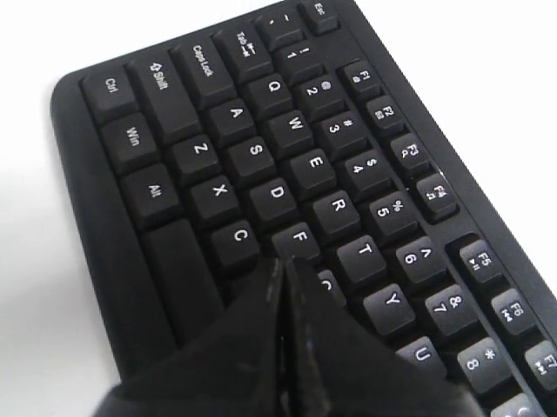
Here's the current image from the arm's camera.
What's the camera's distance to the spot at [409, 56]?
21.3 cm
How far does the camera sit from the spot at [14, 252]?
16.3 cm
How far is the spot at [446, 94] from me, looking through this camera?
20.8 cm
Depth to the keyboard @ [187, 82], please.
17.6 cm
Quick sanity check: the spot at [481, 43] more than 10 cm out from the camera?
yes
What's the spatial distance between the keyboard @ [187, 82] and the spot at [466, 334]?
14.0 cm
